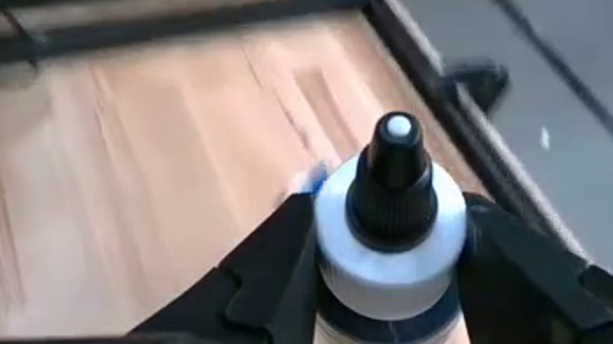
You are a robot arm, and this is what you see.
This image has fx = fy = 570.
Estimate the real-world distance between the food coloring bottle at pixel [387, 262] and the surface at [223, 169]. Use inches. Answer: About 11.9 in.
Estimate the real-world distance between the surface at [422, 334] and the surface at [522, 157]. Use inches. Answer: About 66.0 in.
Estimate the real-world distance between the surface at [76, 57] and the surface at [176, 30]. Use inches. Answer: About 3.0 in.
